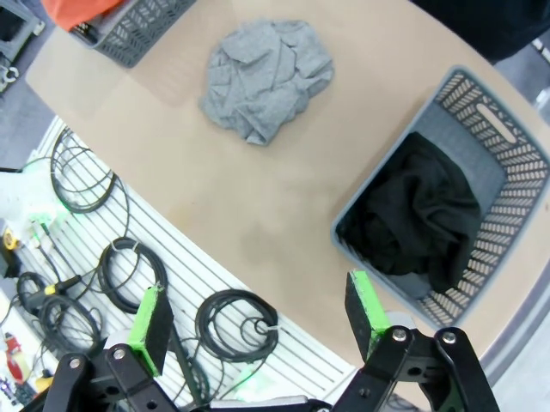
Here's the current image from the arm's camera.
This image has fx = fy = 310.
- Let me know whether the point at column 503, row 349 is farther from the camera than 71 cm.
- yes
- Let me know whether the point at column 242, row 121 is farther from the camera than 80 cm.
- no
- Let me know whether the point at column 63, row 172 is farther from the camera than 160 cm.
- no
